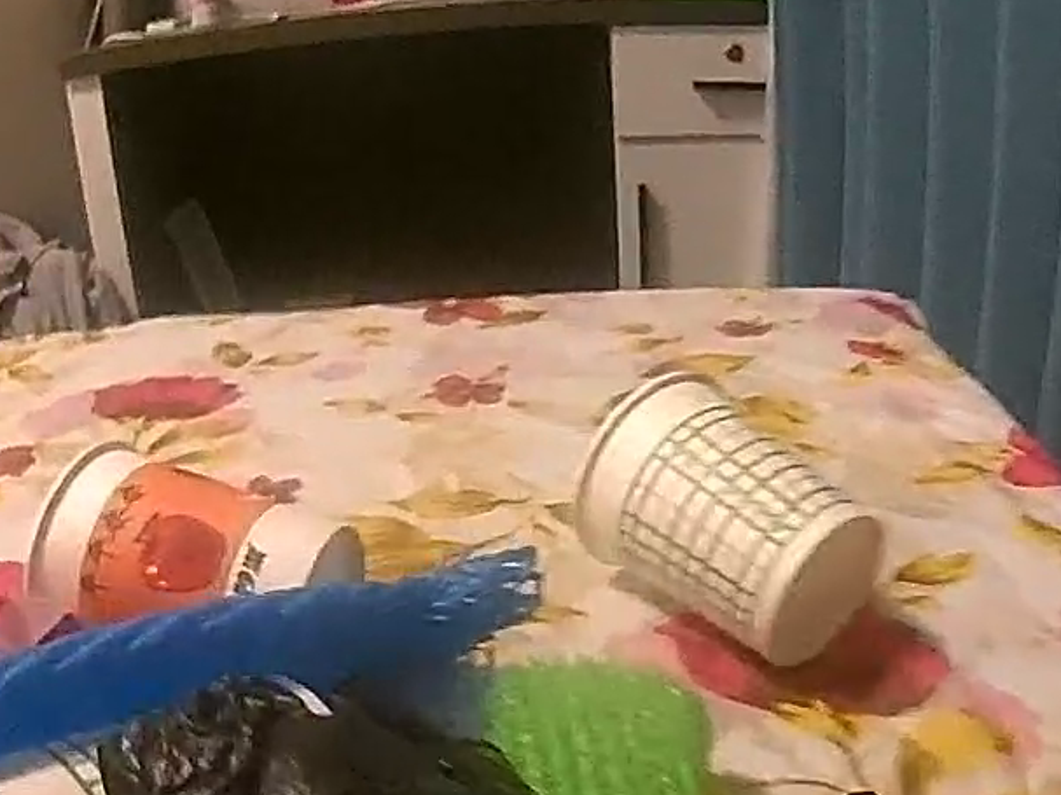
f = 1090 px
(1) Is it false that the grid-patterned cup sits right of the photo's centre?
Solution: no
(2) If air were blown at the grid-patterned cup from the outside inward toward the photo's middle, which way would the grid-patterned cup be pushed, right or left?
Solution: left
